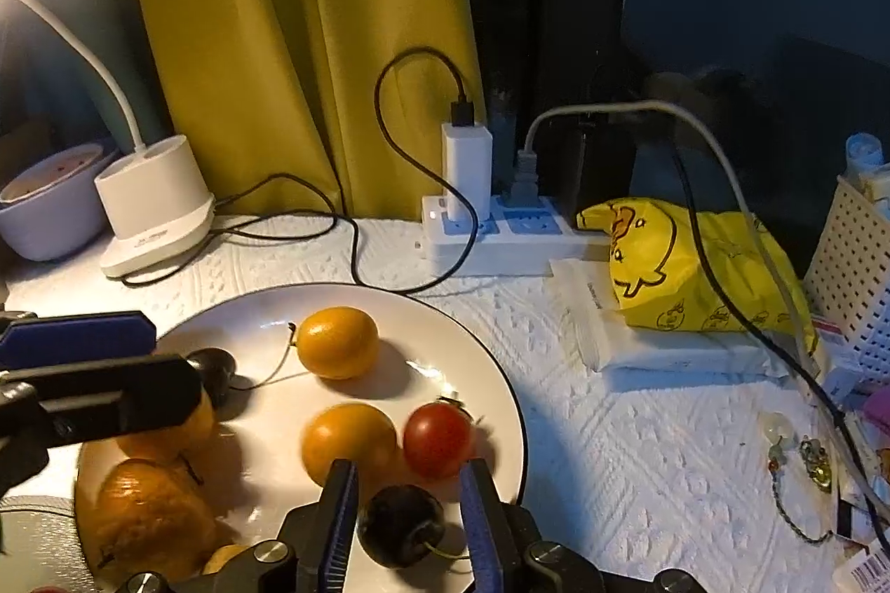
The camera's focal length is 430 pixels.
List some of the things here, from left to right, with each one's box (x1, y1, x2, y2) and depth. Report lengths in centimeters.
small orange fruit: [295, 306, 379, 381], 17.8 cm
small orange fruit: [301, 402, 397, 486], 14.2 cm
red cherry tomato: [403, 400, 473, 480], 14.6 cm
white power strip: [422, 196, 609, 276], 24.8 cm
yellow plastic bag: [577, 198, 814, 346], 17.7 cm

